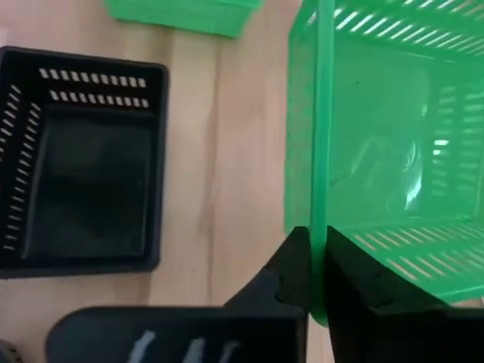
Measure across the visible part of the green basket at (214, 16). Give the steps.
True size ≈ 12.3 cm
Opposite edges: (118, 18), (248, 18)
Size in pixels = 248 - 118 = 130 px
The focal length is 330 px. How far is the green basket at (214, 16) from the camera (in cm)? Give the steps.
Depth = focal length * true size / size in pixels = 330 * 12.3 / 130 = 31.2 cm
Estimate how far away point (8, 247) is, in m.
0.22
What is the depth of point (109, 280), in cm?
24.6
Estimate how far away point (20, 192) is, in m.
0.23
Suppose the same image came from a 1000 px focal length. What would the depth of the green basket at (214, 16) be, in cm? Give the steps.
Depth = focal length * true size / size in pixels = 1000 * 12.3 / 130 = 94.6 cm
